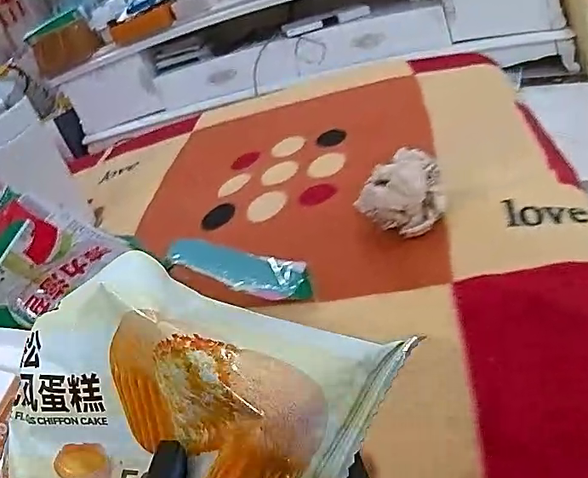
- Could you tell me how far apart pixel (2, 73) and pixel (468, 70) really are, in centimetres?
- 221 centimetres.
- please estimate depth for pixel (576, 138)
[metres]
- 1.28 metres.
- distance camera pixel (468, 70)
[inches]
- 20 inches.
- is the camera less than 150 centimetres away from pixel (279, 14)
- Nope.
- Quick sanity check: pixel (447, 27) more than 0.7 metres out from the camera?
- Yep.
